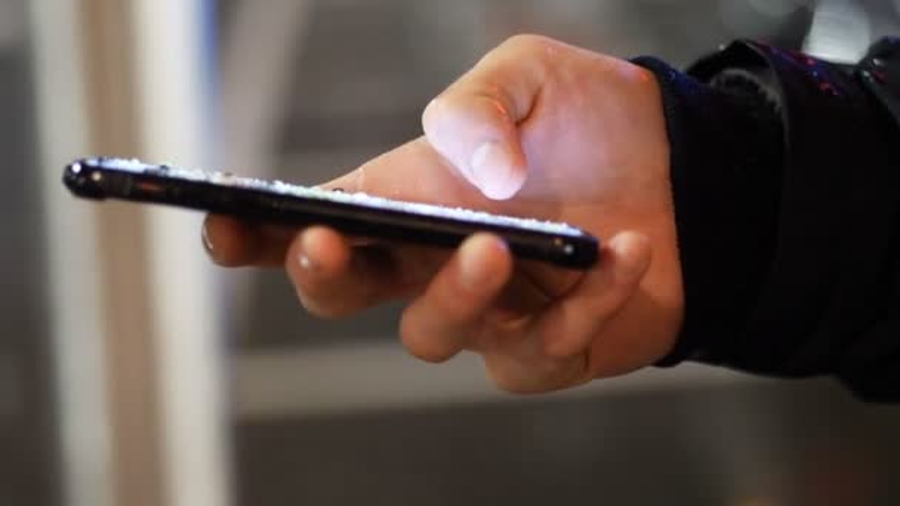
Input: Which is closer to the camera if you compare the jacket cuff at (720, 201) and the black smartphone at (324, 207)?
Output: the black smartphone
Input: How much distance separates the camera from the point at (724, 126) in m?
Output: 0.570 m
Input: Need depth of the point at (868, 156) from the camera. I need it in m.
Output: 0.555 m
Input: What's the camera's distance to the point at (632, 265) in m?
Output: 0.475 m
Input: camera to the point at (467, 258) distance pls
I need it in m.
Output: 0.454 m
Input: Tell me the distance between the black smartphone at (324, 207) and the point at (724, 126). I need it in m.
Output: 0.169 m
